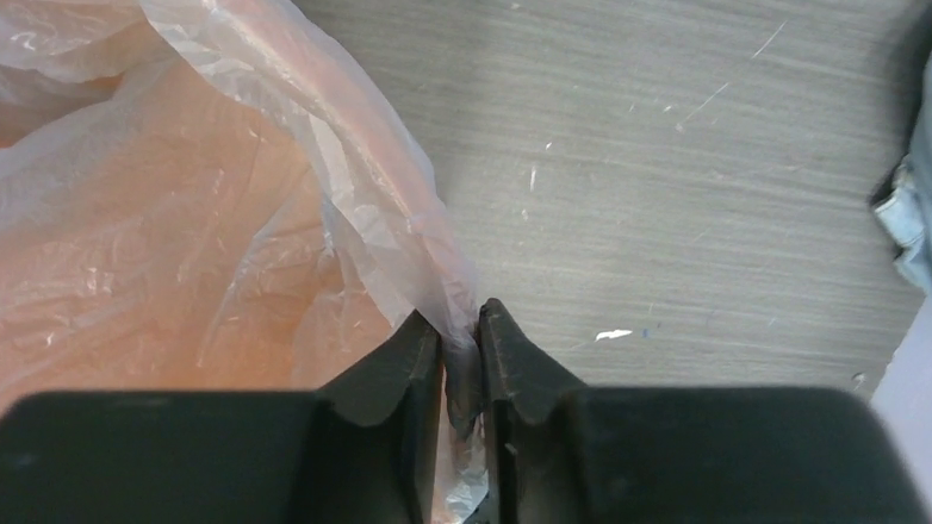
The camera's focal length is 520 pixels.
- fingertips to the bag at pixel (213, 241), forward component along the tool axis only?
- about 0.127 m
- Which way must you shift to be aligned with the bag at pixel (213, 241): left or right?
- left
